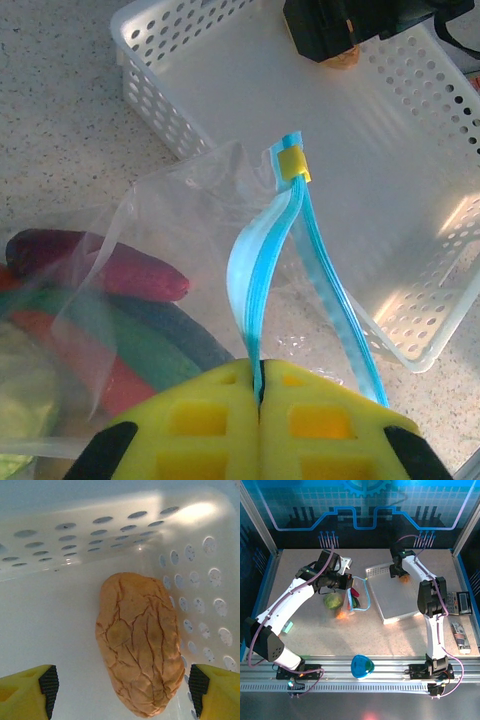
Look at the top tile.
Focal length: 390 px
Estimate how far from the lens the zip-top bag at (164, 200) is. It's 12.9 inches away.
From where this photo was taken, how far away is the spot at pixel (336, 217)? 15.0 inches or so.
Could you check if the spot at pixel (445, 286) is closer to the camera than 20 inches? Yes
